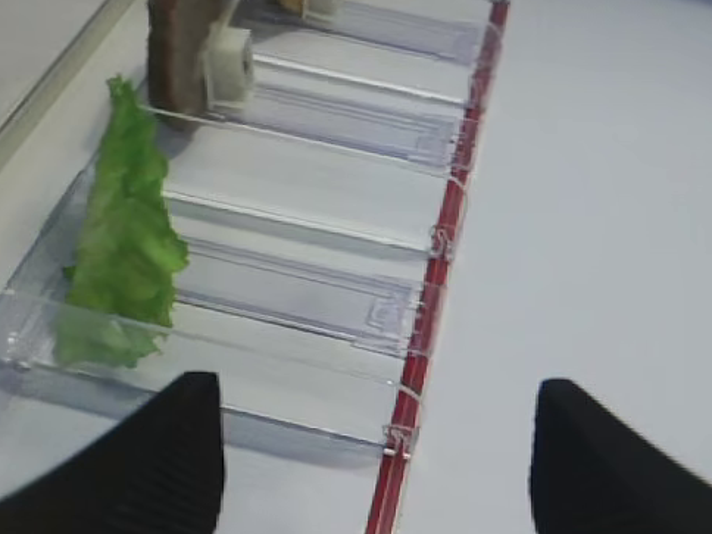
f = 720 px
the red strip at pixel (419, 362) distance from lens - 324 millimeters.
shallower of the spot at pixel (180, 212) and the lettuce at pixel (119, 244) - The lettuce at pixel (119, 244).
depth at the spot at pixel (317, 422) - 305 millimeters.
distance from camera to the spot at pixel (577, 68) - 456 millimeters.
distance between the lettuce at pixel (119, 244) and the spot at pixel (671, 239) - 276 millimeters.
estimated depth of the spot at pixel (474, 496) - 290 millimeters.
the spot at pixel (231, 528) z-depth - 278 millimeters.
